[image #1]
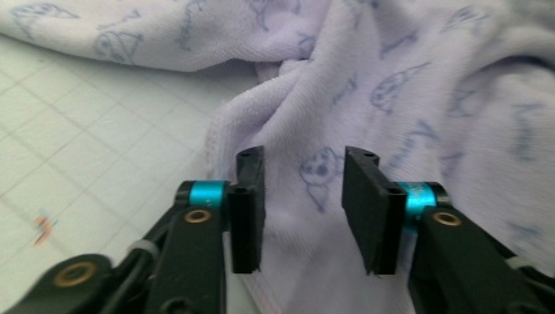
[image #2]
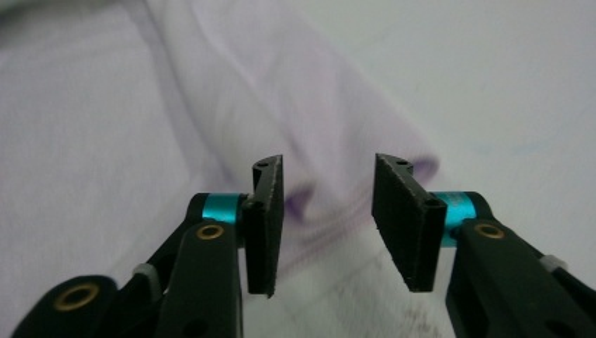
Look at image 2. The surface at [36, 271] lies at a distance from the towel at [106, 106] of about 129 millimeters.
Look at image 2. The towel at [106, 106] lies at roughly 243 millimeters from the camera.
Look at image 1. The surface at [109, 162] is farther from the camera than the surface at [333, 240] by 26 millimeters.
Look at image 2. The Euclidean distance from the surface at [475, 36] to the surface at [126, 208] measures 268 millimeters.
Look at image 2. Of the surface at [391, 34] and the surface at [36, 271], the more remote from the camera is the surface at [391, 34].
